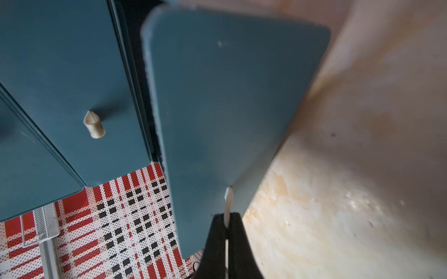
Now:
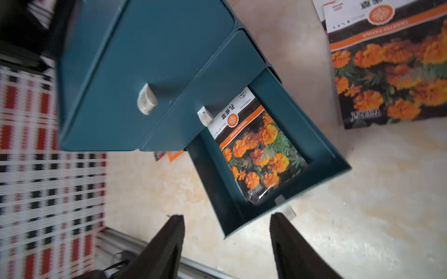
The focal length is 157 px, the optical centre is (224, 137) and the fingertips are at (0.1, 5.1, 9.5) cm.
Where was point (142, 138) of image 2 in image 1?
[72, 178]
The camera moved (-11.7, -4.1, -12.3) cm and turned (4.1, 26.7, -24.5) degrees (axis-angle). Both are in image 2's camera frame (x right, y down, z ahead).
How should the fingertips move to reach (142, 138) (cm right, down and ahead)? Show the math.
In image 1: (72, 178)
Lens distortion: small
Corrected for the turn = (72, 178) rotated by (-4.1, -26.7, 24.5) degrees = (-248, 68)
Shift in x = -248 - 142 = -390 px
Pixels from centre = -248 - 224 = -472 px
Depth = (focal length × move right - pixels from centre × move ahead) / shift = (157 × (-11.7) - (-472) × (-12.3)) / (-390) = (-1836.9 - 5805.6) / (-390) = -7642.5 / (-390) = 19.6 cm
Right of the camera = (x - centre x) × depth / focal length = (142 - 224) × 19.6 / 157 = -10.2 cm
Down from the camera = (y - centre y) × depth / focal length = (138 - 137) × 19.6 / 157 = 0.1 cm
Offset = (right, down, depth) - fingertips = (-10.2, 0.1, 19.6) - (0.1, 5.1, 9.5) = (-10.3, -5.0, 10.1) cm
Would closing now pinch that exact spot? no
